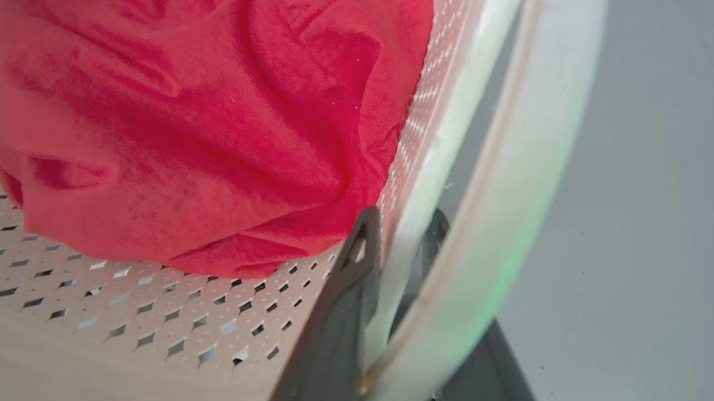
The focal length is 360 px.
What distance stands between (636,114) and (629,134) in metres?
0.022

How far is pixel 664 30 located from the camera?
1.033ft

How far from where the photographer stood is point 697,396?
0.326 m

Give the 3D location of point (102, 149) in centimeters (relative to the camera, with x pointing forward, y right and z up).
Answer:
(16.9, -11.2, 2.3)

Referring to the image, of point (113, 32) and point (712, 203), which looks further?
point (712, 203)

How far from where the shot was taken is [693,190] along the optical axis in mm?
312

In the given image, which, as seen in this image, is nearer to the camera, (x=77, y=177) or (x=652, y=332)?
(x=77, y=177)

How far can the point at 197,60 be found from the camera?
0.550 ft

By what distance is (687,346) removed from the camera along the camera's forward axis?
324 millimetres

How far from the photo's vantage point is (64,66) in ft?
0.557

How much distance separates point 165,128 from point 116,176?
30 millimetres

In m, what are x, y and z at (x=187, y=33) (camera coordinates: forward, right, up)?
(0.167, -0.075, 0.075)

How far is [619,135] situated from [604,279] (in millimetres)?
139

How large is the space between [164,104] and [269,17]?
0.204ft

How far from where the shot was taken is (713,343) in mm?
320

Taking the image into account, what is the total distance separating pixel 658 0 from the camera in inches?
12.24

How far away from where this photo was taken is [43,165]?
175mm

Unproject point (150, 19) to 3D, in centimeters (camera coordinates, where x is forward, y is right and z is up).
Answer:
(18.0, -9.9, 8.7)

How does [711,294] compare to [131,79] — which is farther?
[711,294]

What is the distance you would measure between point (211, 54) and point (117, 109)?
49 millimetres

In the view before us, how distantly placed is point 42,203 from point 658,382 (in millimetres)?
507
